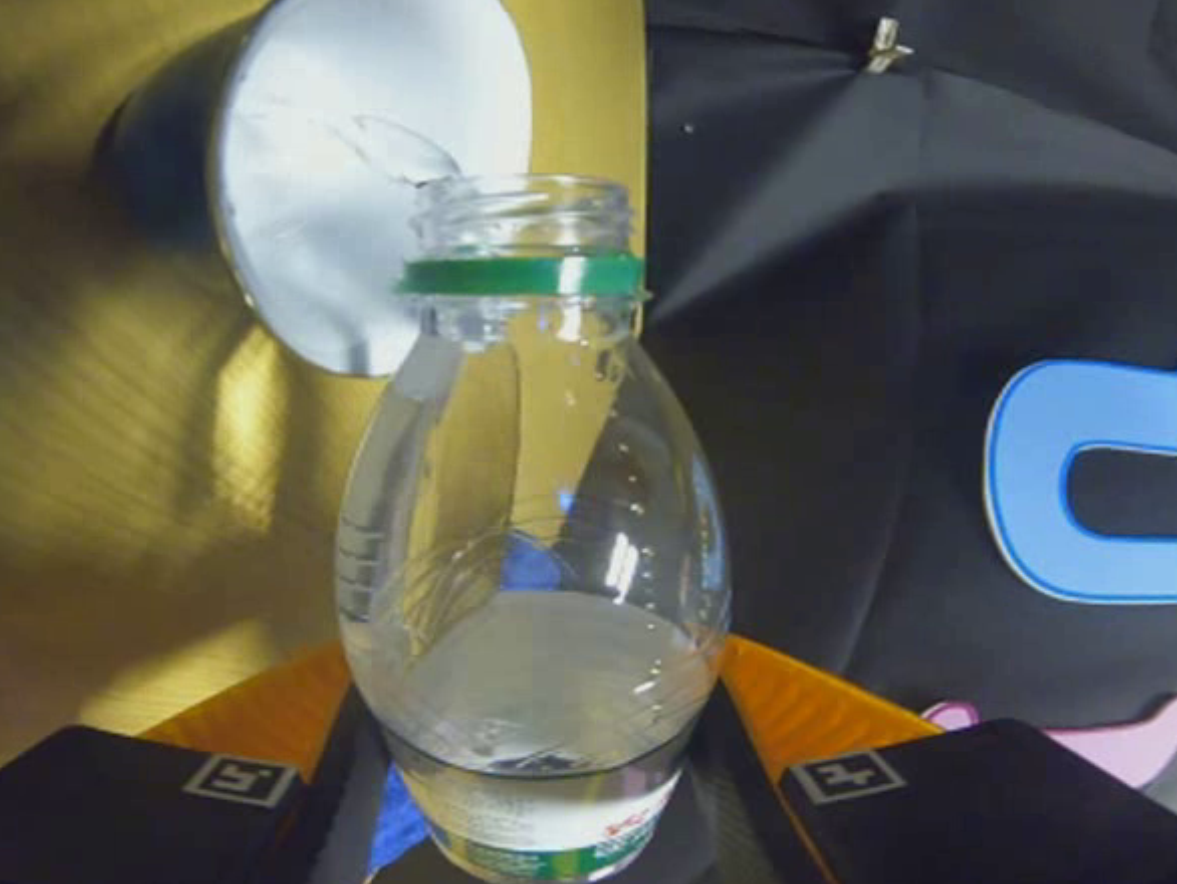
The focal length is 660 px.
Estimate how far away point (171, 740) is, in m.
0.086
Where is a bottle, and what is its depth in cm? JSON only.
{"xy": [527, 529], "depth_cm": 8.7}
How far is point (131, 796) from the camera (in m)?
0.063
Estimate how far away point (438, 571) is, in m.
0.089
